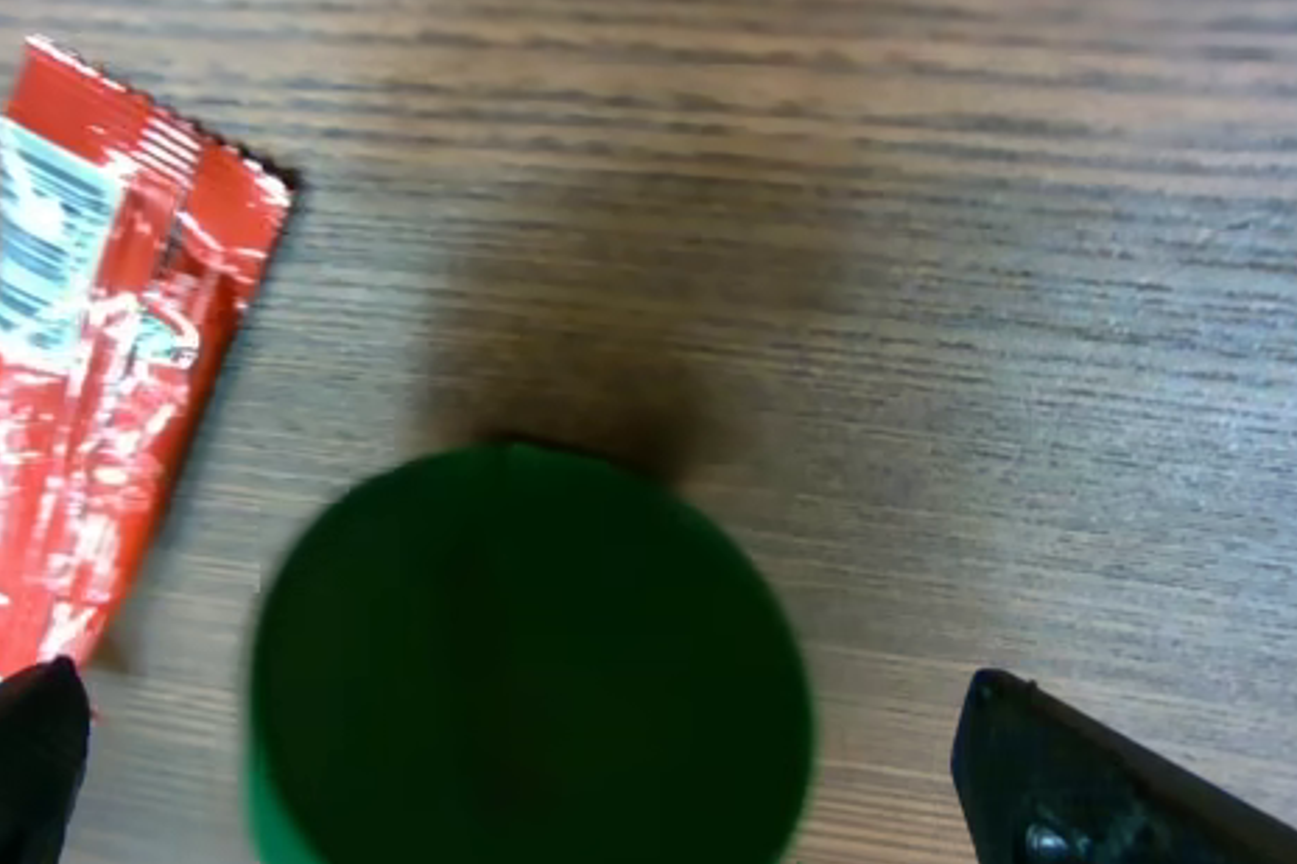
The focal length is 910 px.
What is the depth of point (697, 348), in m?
0.114
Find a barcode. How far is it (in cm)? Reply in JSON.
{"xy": [60, 197], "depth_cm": 11.0}
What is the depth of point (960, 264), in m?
0.101
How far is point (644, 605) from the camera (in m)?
0.099
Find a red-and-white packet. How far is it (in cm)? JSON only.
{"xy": [141, 208], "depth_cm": 11.0}
